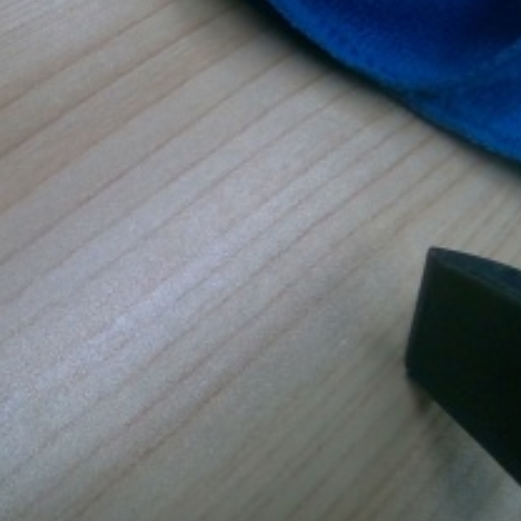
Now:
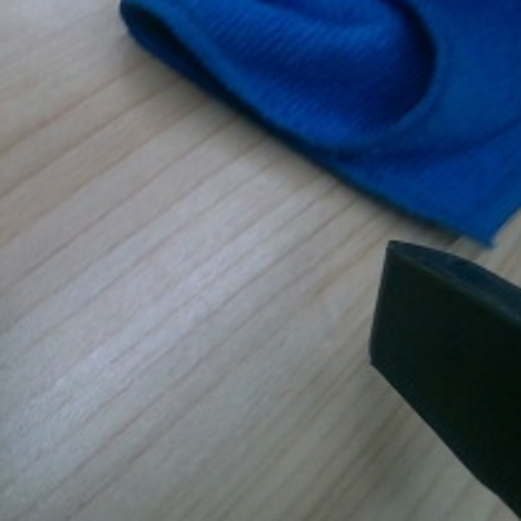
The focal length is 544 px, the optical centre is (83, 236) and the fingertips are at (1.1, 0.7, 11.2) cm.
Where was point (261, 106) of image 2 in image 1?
[328, 44]
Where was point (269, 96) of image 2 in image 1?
[337, 32]
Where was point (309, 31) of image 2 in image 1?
out of view
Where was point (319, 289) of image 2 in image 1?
[396, 231]
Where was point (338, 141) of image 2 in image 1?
[415, 81]
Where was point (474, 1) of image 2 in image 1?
out of view
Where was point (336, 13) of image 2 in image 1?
out of view
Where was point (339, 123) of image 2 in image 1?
[417, 59]
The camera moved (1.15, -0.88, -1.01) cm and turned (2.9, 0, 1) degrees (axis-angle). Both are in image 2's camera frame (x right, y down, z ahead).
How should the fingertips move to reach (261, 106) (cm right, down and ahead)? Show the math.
In image 1: (328, 44)
Lens distortion: small
Corrected for the turn = (328, 44) rotated by (-2.9, 0, -1) degrees = (321, 70)
Disparity in x = 321 − 261 = 60 px
Pixels from centre = 321 − 83 = 238 px
Depth = (focal length × move right − pixels from centre × move ahead) / disparity = (544 × 1.15 − 238 × (-1.01)) / 60 = (625.6 − (-240.38)) / 60 = 865.98 / 60 = 14.4 cm
Right of the camera = (x − centre x) × depth / focal length = (261 − 83) × 14.4 / 544 = 4.7 cm
Down from the camera = (y − centre y) × depth / focal length = (106 − 236) × 14.4 / 544 = -3.4 cm
From the fingertips = (right, down, depth) − fingertips = (4.7, -3.4, 14.4) − (1.1, 0.7, 11.2) = (3.6, -4.1, 3.2) cm
Between the fingers? no
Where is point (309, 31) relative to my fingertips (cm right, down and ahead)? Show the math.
In image 1: out of view, so can't triangulate
Depth ≈ 12.7 cm
Right of the camera = (x − centre x) × depth / focal length = (309 − 83) × 12.7 / 544 = 5.3 cm
Down from the camera = (y − centre y) × depth / focal length = (31 − 236) × 12.7 / 544 = -4.8 cm
From the fingertips = (right, down, depth) − fingertips = (5.3, -4.8, 12.7) − (1.1, 0.7, 11.2) = (4.2, -5.5, 1.5) cm
Between the fingers? no
